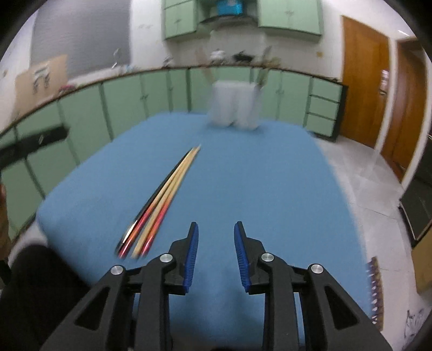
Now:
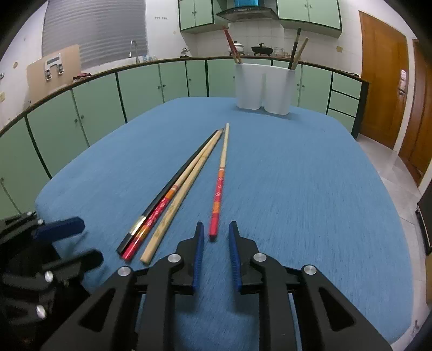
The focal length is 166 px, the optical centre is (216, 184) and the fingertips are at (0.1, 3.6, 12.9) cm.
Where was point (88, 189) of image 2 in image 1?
[85, 203]
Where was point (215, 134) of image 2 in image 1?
[190, 152]
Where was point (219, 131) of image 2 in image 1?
[193, 149]
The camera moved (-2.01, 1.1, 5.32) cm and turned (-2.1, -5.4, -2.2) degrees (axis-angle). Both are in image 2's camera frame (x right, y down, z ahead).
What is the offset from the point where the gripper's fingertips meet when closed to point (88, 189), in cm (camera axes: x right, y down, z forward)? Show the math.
Match in image 1: (85, 203)
Lens distortion: too large to triangulate
Depth ≈ 18.0 cm
Right of the camera ≈ -17.7 cm
Down from the camera ≈ 0.7 cm
Offset = (right, down, depth) - fingertips = (-17.7, 0.7, 18.0) - (0.1, 3.6, 12.9) = (-17.8, -2.9, 5.1) cm
Between the fingers? no
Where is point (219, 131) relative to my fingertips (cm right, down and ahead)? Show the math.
Match in image 1: (193, 149)
Lens distortion: too large to triangulate
Depth ≈ 26.8 cm
Right of the camera = (x - centre x) · depth / focal length = (219 - 216) · 26.8 / 166 = 0.5 cm
Down from the camera = (y - centre y) · depth / focal length = (131 - 184) · 26.8 / 166 = -8.6 cm
Offset = (right, down, depth) - fingertips = (0.5, -8.6, 26.8) - (0.1, 3.6, 12.9) = (0.4, -12.2, 13.9) cm
Between the fingers? no
